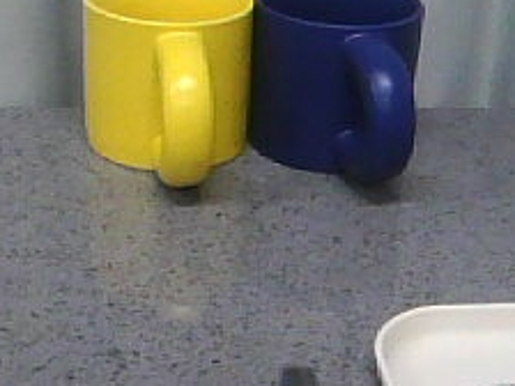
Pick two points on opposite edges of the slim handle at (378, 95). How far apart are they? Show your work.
True span ≈ 7.2 cm
Edges: (372, 183), (382, 39)
Apparent span = sqrt((382 - 372)^2 + (183 - 39)^2) = 144 px
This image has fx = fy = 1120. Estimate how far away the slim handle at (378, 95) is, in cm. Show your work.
Distance from the camera = focal length * true span / apparent span = 1120 * 7.2 / 144 = 56.0 cm
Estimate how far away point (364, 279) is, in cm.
49.5
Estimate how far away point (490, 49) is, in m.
0.67
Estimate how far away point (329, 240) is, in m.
0.53
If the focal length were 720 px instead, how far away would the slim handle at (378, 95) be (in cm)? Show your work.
Distance from the camera = focal length * true span / apparent span = 720 * 7.2 / 144 = 36.0 cm
